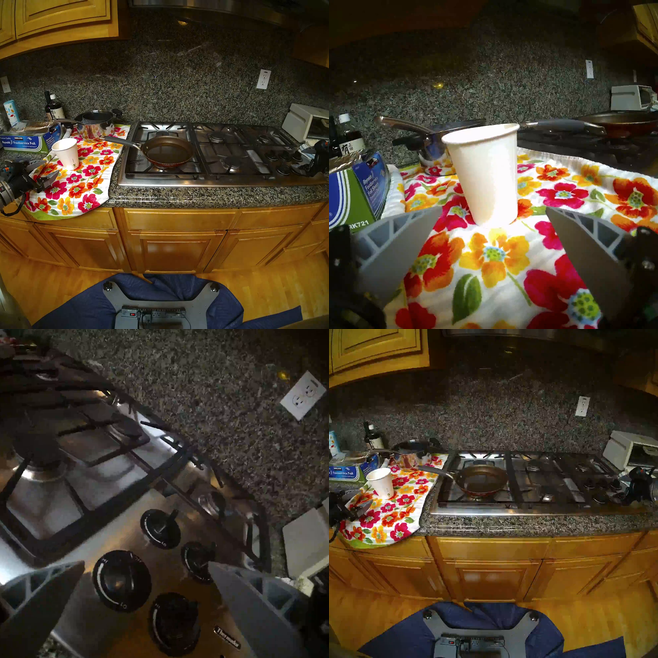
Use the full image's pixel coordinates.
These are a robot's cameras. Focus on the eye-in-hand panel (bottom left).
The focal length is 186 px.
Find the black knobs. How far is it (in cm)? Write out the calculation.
Position in the image: (122, 580)
Endpoints: (110, 551), (134, 611)
Span in the image = √((134 − 110)² + (611 − 551)²) = 65 px
Actual span ≈ 6.8 cm
Distance from the camera = focal length × actual span ÷ span in the image = 186 × 6.8 ÷ 65 = 19.5 cm
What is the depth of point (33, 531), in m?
0.206
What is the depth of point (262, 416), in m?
0.435
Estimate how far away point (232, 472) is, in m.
0.546
